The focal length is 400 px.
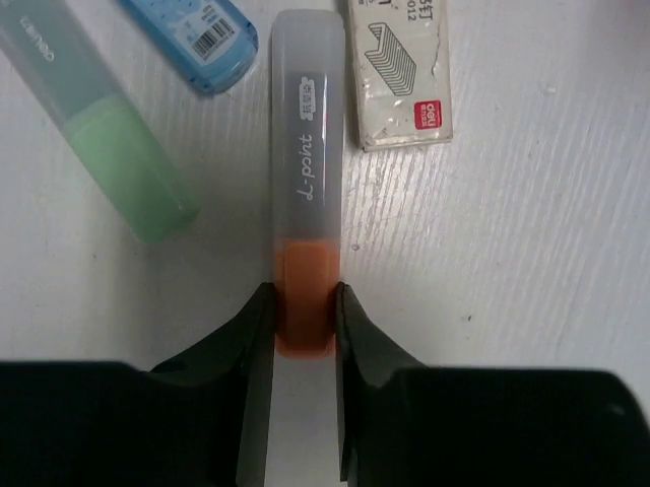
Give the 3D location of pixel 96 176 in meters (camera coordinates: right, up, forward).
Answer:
(-0.072, 0.023, 0.124)

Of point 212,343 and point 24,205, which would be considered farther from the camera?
point 24,205

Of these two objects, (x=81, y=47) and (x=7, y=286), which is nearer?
(x=81, y=47)

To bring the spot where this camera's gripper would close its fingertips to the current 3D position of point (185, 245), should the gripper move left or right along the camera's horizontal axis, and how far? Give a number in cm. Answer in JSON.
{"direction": "left", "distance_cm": 4.5}

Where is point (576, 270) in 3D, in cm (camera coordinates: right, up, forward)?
(9.9, -0.8, 15.5)

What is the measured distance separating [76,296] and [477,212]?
153mm

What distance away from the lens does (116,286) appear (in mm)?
146

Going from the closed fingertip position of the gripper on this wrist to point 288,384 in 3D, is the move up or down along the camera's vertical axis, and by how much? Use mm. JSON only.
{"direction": "down", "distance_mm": 37}

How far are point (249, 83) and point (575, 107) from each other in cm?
11.7

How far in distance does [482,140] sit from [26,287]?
175mm

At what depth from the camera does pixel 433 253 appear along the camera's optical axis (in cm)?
15.1

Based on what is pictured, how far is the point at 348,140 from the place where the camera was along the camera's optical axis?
0.463ft

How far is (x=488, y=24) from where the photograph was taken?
0.136 m

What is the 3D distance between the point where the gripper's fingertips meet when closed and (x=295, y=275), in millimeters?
19

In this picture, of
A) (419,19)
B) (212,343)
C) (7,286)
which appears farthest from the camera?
(7,286)

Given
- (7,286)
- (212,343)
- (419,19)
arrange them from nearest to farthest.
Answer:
(212,343) < (419,19) < (7,286)

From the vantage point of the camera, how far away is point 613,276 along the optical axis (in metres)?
0.157

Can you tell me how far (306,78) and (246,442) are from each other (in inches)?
4.00

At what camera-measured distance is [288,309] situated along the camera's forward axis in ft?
0.443

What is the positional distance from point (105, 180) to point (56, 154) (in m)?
0.029

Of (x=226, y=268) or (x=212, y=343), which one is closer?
(x=212, y=343)

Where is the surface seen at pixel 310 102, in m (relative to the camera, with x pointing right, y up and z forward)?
(-0.005, 0.046, 0.123)

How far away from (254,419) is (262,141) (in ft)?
0.300

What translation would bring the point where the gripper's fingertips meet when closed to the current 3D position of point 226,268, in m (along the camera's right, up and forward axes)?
(-0.030, 0.010, -0.002)

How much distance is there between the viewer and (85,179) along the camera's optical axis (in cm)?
13.8

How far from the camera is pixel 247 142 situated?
139 mm

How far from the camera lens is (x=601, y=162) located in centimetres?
14.8
